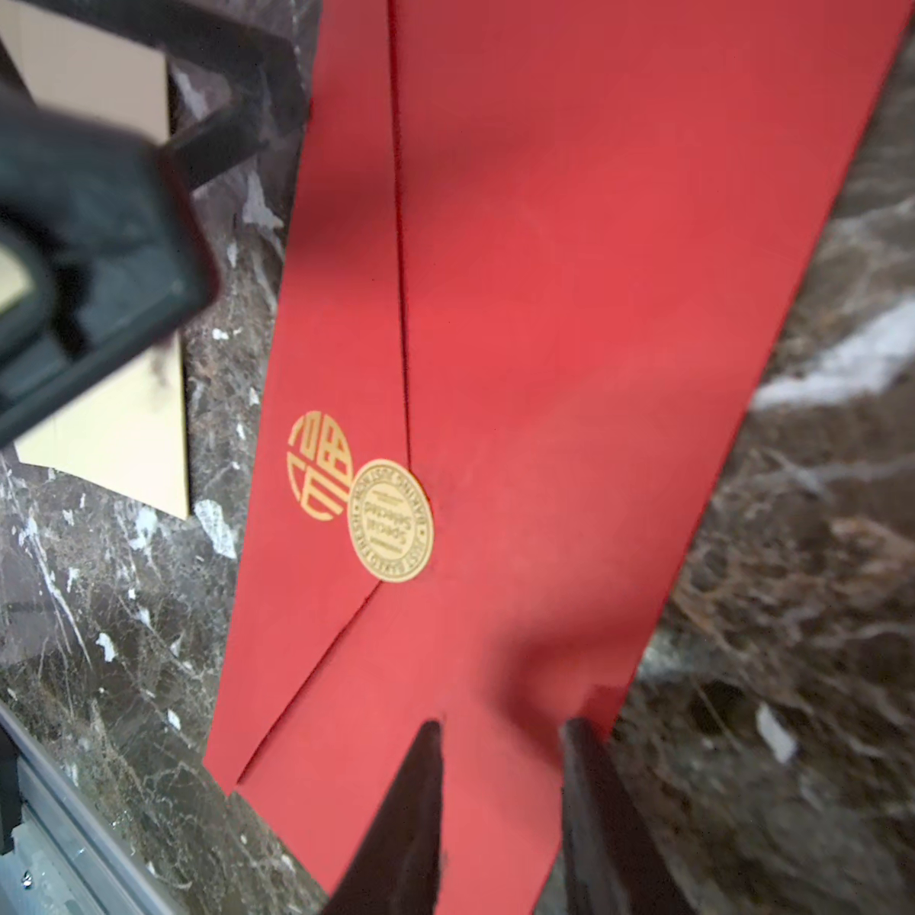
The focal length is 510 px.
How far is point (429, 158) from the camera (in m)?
0.10
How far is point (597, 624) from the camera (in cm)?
9.3
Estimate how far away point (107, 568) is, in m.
0.21
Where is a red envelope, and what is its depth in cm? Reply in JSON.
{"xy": [569, 179], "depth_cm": 8.6}
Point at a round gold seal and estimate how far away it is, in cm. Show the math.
Pixel: (392, 525)
Edge pixels: (380, 459), (400, 581)
Apparent span = √((400 − 380)² + (581 − 459)²) = 124 px
Real span ≈ 2.7 cm
Depth = focal length × real span / apparent span = 510 × 2.7 / 124 = 11.1 cm
